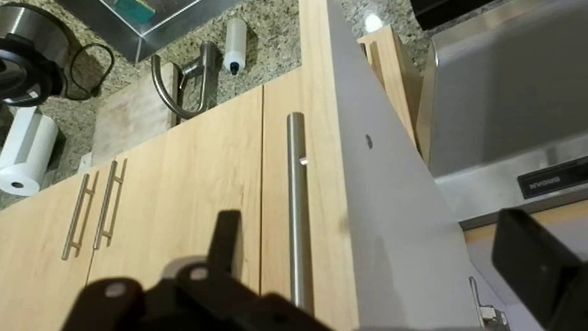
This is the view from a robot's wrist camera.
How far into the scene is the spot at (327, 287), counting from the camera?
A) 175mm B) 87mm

A)

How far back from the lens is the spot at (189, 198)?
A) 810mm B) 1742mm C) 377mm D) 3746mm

A)

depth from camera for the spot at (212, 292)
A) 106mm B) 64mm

A)

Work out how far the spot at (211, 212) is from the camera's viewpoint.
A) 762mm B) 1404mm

A)

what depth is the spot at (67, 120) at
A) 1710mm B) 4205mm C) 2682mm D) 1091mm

A)

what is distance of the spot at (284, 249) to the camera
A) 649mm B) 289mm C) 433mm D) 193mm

A)

